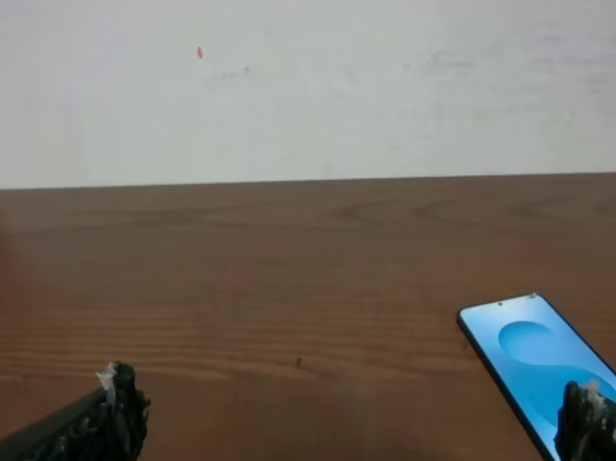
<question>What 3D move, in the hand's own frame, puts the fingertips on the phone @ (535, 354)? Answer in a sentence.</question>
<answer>In the end effector's frame, the offset from the fingertips to the phone @ (535, 354) is 13cm to the right, 13cm down and 19cm forward.</answer>
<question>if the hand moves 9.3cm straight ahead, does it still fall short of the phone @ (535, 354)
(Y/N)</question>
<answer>Y</answer>
